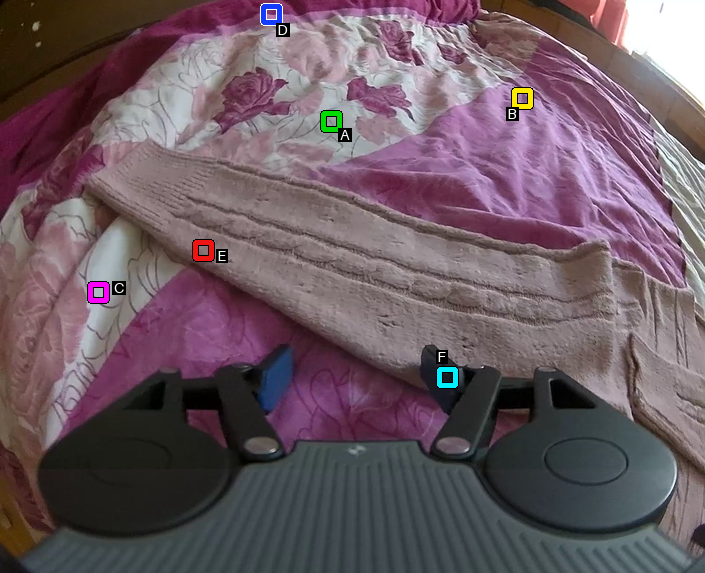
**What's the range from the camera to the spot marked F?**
10.2 centimeters

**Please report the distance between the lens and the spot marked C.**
15.0 centimeters

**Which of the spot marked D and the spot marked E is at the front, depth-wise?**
The spot marked E

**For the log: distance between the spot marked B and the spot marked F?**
63.4 centimeters

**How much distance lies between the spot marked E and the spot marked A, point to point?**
19.2 centimeters

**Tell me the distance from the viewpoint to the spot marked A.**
29.9 centimeters

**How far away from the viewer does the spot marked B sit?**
51.9 centimeters

